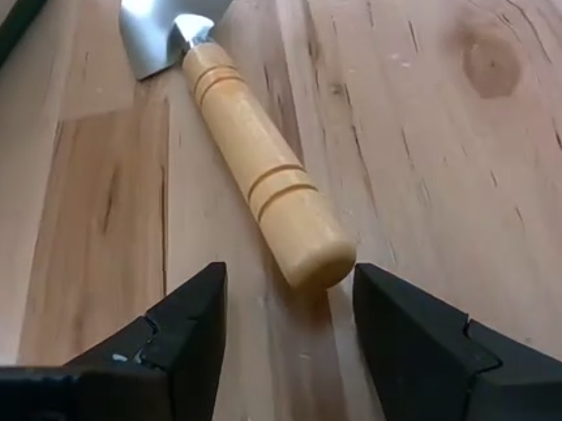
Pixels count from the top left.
Range to the handle at (264, 174)?
A) 182 mm B) 293 mm C) 113 mm
C

Based on this photo, what's the distance between the handle at (264, 174) and the point at (350, 67)?
A) 63 mm B) 114 mm
A

Need to know if the point at (463, 275) is further from the camera than the point at (350, 67).
A) Yes B) No
B

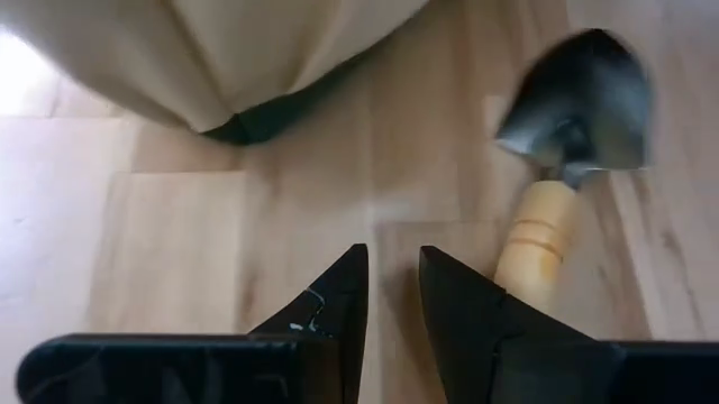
Range to the wooden-handled trowel at (563, 157)?
A) 215 mm B) 126 mm
B

Based on this photo, what's the distance between the point at (25, 54) and the wooden-handled trowel at (563, 157)?
A) 339 mm B) 199 mm C) 576 mm D) 981 mm
B

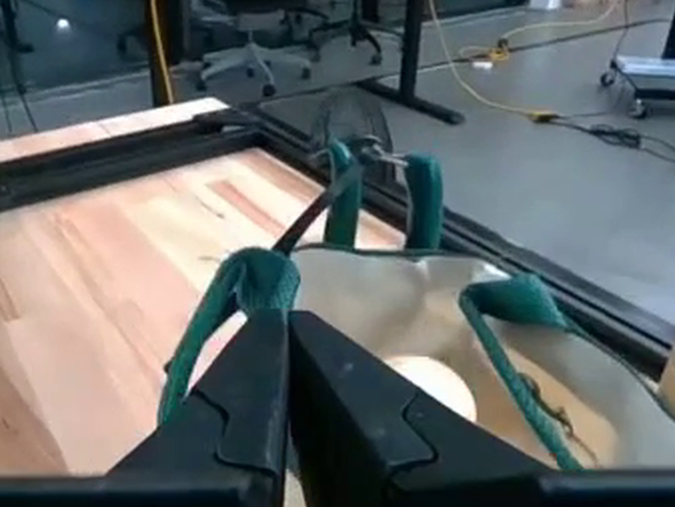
Range to the point at (13, 237)?
A) 2358 mm B) 238 mm C) 1098 mm D) 511 mm
D

Based on this photo, what's the distance between the point at (397, 103) and the point at (631, 315)?
A) 1508 mm B) 763 mm C) 2982 mm
C

